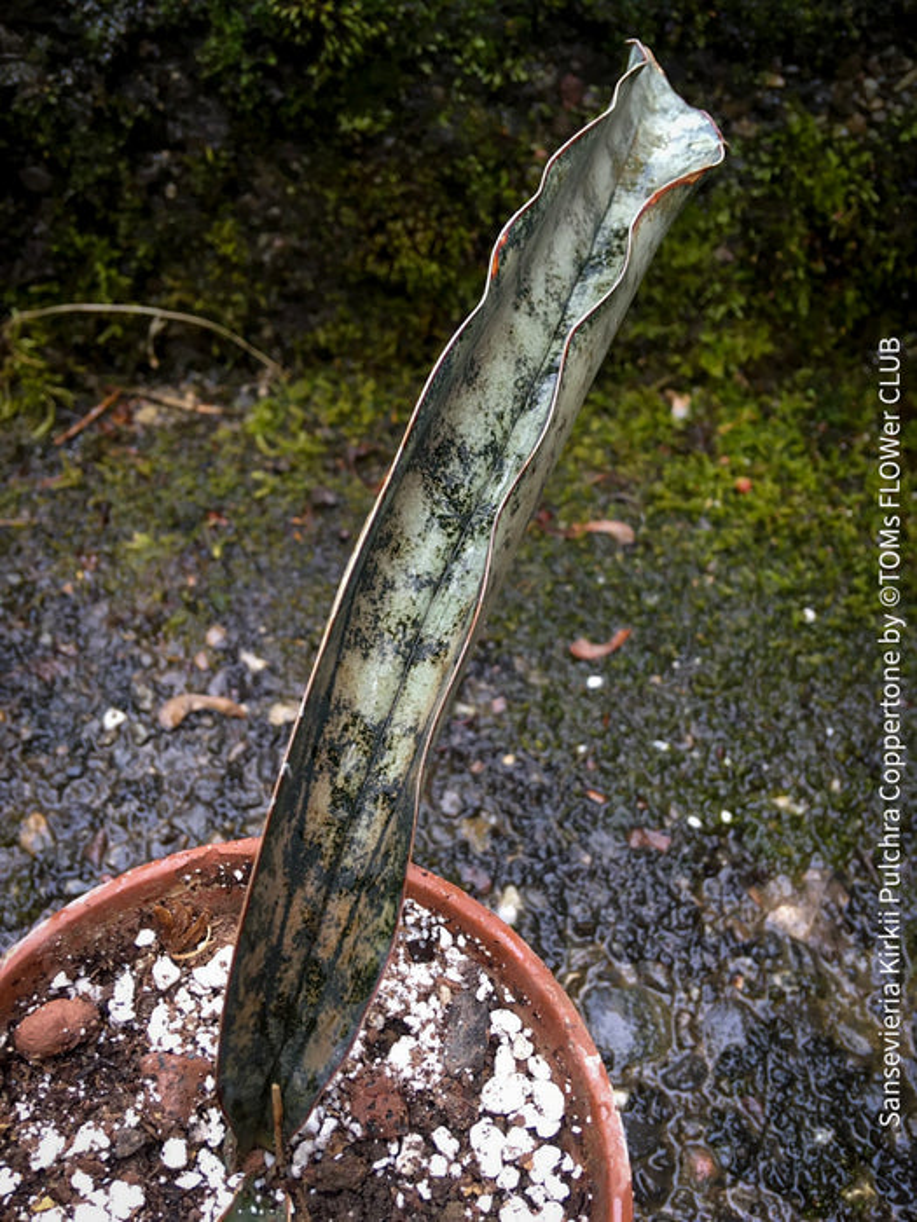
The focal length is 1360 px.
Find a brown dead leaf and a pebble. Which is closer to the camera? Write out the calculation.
Brown dead leaf: at (196, 706), depth ≈ 37.3 cm
Pebble: at (56, 1027), depth ≈ 25.5 cm
Comparison: 25.5 < 37.3
Closer: pebble
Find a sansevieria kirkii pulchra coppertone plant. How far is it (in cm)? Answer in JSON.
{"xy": [437, 592], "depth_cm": 22.3}
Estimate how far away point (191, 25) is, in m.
0.372
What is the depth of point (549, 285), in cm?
23.0
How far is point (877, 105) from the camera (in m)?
0.397
